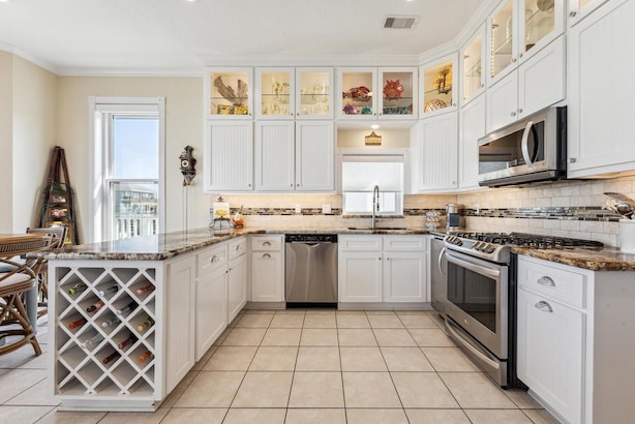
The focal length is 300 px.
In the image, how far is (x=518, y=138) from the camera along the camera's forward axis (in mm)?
2174

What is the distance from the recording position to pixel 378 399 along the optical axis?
1806 mm

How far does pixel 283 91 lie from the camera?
12.0 ft

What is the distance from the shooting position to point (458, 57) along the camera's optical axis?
3230mm

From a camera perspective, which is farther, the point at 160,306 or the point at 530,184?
the point at 530,184

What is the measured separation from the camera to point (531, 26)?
2137 mm

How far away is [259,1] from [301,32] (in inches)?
23.0

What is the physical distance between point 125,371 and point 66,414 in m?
0.36

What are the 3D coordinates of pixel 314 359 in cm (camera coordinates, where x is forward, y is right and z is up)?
(228, -2, -111)

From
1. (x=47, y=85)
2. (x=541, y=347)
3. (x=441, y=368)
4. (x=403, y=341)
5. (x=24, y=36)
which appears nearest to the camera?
(x=541, y=347)

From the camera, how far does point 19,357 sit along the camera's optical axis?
232 centimetres

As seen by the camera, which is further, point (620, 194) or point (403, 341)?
point (403, 341)

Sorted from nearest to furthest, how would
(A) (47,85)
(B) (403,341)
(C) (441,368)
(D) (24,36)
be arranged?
(C) (441,368)
(B) (403,341)
(D) (24,36)
(A) (47,85)

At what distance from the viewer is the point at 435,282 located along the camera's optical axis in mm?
3128

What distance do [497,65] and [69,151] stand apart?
16.4 ft

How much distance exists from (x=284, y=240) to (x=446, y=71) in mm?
2678

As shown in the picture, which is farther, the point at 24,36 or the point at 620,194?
the point at 24,36

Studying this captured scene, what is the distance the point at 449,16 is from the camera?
2756 millimetres

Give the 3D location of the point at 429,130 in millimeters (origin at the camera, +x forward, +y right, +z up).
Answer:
(3485, 1315, 950)

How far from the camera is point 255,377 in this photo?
6.71 ft

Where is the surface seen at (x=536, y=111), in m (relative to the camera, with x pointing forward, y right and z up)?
(2.05, 1.51, 0.70)

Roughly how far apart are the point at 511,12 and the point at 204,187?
348 centimetres

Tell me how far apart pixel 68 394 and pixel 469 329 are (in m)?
2.59
